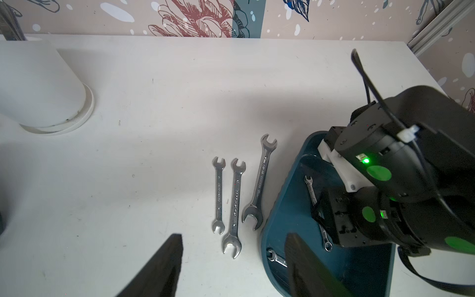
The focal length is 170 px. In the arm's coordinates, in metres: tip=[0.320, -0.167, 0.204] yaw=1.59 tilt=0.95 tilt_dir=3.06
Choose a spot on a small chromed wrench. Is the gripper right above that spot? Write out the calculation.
Small chromed wrench: pixel (231, 239)
Going straight down, the gripper lands at: (219, 238)
Offset right in the image ≈ 0.020 m
Offset up in the image ≈ -0.001 m
Image right, in the arm's axes = (cos(yaw), sin(yaw)) = (cos(1.59), sin(1.59)) = (-0.019, 1.000)
Image up, in the arm's axes = (-sin(yaw), cos(yaw)) = (-1.000, -0.019)
Move = offset right × image right + offset up × image up = 0.020 × (-0.019, 1.000) + (-0.001) × (-1.000, -0.019) = (0.001, 0.020) m
Goal = tip + move = (0.320, -0.167) + (0.001, 0.020) = (0.321, -0.147) m
Length of the move = √(0.001² + 0.020²) = 0.02002 m
Lined up (within 0.02 m)? 0.02002 ≥ 0.02, so no
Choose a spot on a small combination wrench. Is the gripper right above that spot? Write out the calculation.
Small combination wrench: pixel (327, 244)
Going straight down, the gripper lands at: (219, 238)
Offset right in the image ≈ 0.181 m
Offset up in the image ≈ -0.009 m
Image right, in the arm's axes = (cos(yaw), sin(yaw)) = (cos(1.59), sin(1.59)) = (-0.019, 1.000)
Image up, in the arm's axes = (-sin(yaw), cos(yaw)) = (-1.000, -0.019)
Move = offset right × image right + offset up × image up = 0.181 × (-0.019, 1.000) + (-0.009) × (-1.000, -0.019) = (0.006, 0.181) m
Goal = tip + move = (0.320, -0.167) + (0.006, 0.181) = (0.326, 0.014) m
Length of the move = √(0.006² + 0.181²) = 0.181 m
Lined up (within 0.02 m)? 0.181 ≥ 0.02, so no
